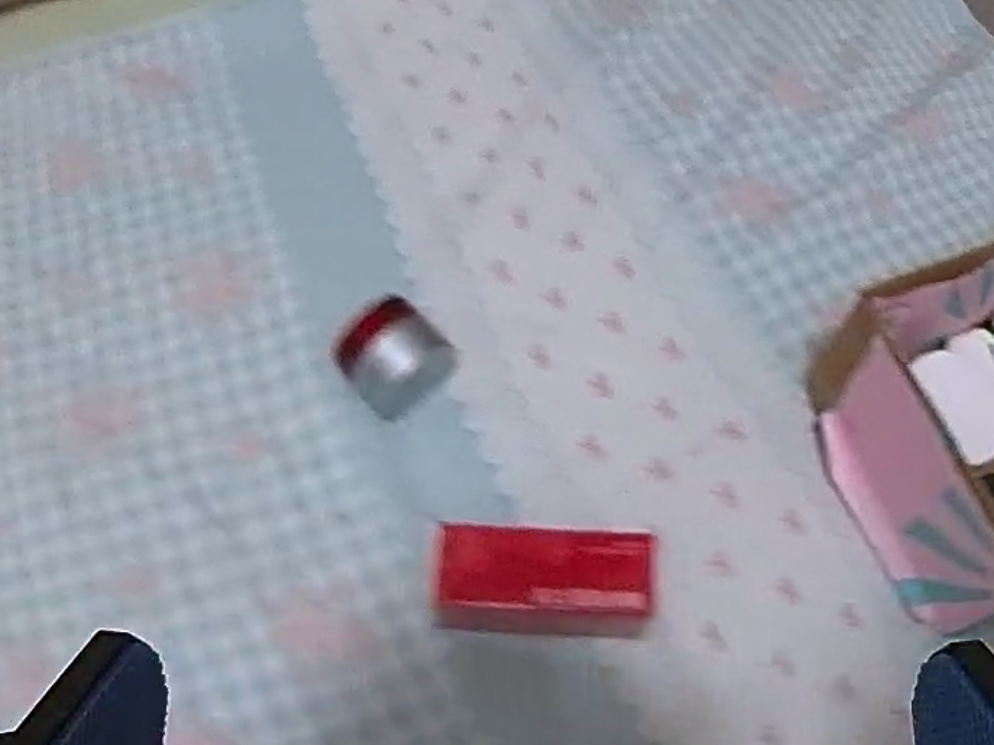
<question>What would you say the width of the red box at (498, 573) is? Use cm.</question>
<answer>Approx. 5.2 centimetres.</answer>
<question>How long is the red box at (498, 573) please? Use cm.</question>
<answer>Approx. 10.6 centimetres.</answer>
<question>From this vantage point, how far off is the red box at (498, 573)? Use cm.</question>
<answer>Approx. 43.1 centimetres.</answer>
